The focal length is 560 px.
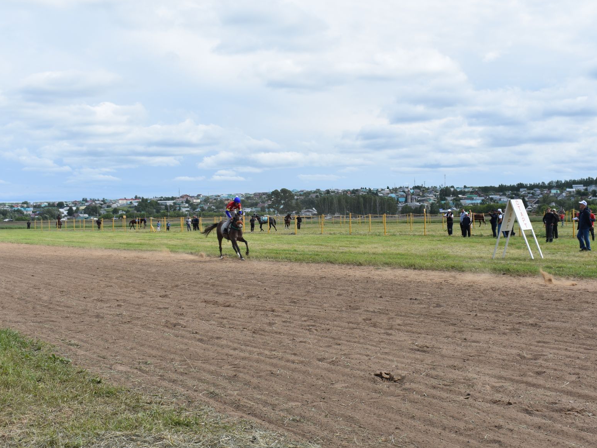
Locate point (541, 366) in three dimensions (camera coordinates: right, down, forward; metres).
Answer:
(3.01, 1.76, 6.81)

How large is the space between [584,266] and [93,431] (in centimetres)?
1502

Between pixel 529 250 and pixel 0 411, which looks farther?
pixel 529 250

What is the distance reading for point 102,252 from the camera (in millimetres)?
27227

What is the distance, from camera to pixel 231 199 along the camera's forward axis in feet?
74.9

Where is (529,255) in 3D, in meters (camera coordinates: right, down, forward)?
(8.31, 1.14, 19.89)

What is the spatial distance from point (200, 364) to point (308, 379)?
1.61m

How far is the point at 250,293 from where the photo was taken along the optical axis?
1324 cm

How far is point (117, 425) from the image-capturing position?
5266mm

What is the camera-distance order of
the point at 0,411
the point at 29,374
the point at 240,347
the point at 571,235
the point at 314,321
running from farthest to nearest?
1. the point at 571,235
2. the point at 314,321
3. the point at 240,347
4. the point at 29,374
5. the point at 0,411

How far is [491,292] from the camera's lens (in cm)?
1231

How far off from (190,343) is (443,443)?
15.3ft

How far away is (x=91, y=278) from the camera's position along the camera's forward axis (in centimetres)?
1665

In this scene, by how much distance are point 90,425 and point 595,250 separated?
70.9 feet

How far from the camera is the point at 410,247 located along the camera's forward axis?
26.0m

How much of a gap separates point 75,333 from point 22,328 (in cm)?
124

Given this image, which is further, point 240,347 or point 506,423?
point 240,347

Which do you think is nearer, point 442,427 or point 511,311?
point 442,427

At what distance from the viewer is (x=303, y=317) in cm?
1021

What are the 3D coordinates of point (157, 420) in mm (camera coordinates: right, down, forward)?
(-1345, 1884, 5380)

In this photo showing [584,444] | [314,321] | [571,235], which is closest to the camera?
[584,444]

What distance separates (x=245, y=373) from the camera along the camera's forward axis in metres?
6.97

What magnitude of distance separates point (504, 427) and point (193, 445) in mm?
2832
